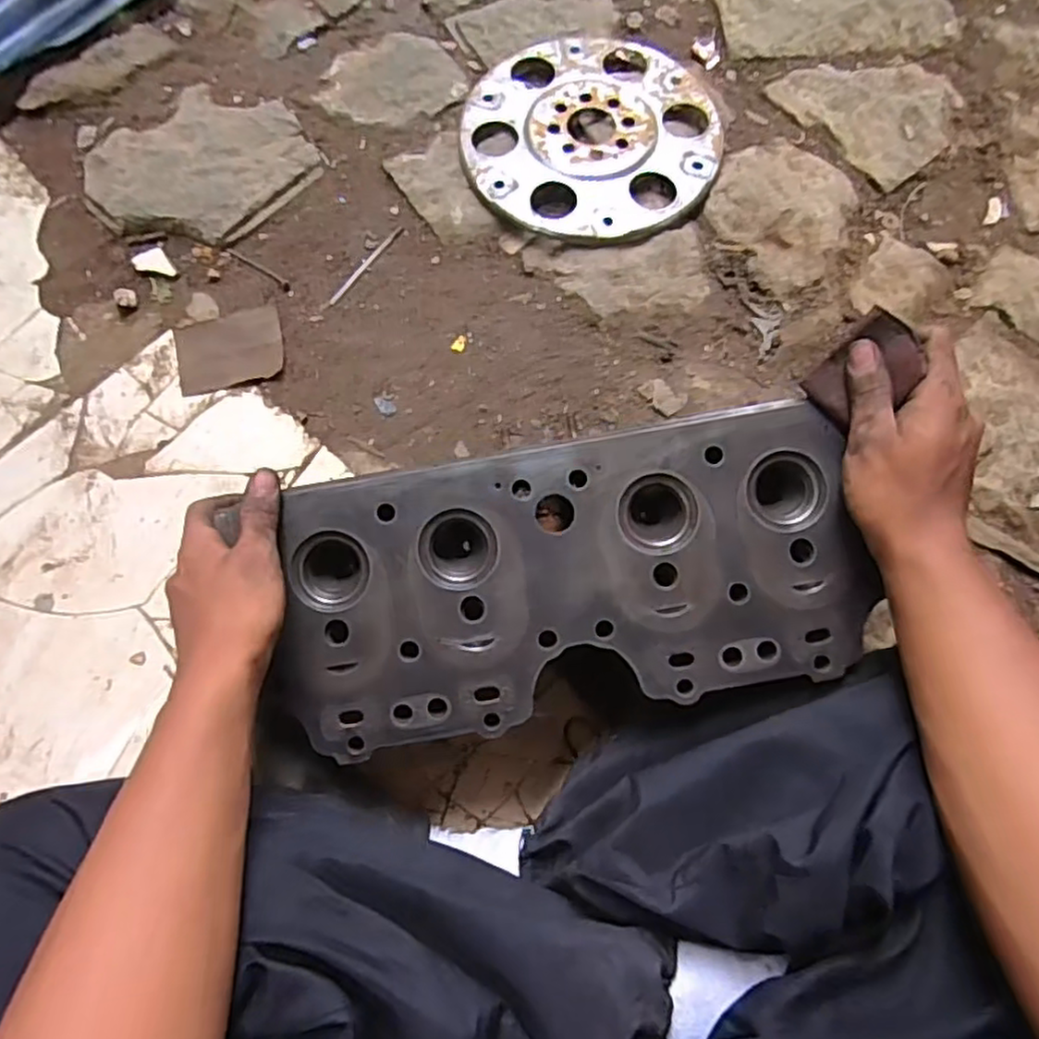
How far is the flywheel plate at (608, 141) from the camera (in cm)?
71.3
